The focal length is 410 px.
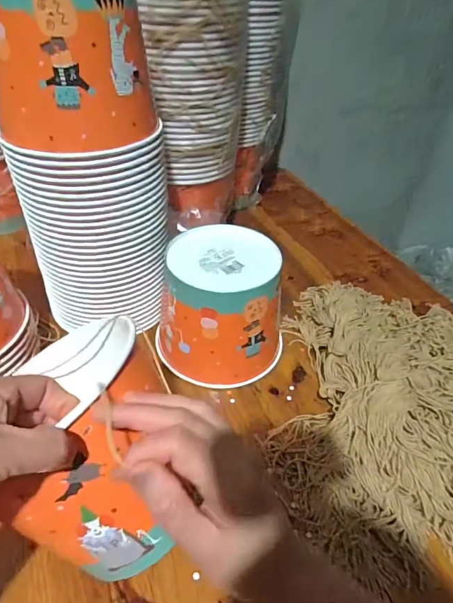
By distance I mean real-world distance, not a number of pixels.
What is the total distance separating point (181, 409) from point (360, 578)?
232 millimetres

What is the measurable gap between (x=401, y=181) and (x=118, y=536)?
139.0cm

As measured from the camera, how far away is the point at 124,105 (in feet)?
1.234

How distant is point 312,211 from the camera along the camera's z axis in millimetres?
835

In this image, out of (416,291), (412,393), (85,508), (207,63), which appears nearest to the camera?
(85,508)

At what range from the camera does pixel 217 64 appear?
505mm

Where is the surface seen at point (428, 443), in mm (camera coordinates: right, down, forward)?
(192, 136, 390)

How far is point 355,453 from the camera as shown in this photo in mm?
404

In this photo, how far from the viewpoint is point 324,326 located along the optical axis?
1.801ft

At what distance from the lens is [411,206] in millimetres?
1379

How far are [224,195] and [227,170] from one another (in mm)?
43

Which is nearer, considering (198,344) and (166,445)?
(166,445)

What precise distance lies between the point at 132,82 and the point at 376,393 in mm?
386

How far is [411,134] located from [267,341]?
1086 millimetres

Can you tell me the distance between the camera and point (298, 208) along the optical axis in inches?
33.29

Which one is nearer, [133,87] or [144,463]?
[144,463]

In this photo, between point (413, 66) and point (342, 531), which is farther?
point (413, 66)

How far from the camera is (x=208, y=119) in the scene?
54.7 cm

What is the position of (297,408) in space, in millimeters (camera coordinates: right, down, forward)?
(82, 124, 471)

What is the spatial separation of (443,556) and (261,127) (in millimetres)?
646

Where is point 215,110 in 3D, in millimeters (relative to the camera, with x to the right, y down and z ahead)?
(-15, -253, 542)

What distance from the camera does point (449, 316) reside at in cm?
54.2

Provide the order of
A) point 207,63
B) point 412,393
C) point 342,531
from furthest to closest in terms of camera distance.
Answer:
point 207,63, point 412,393, point 342,531
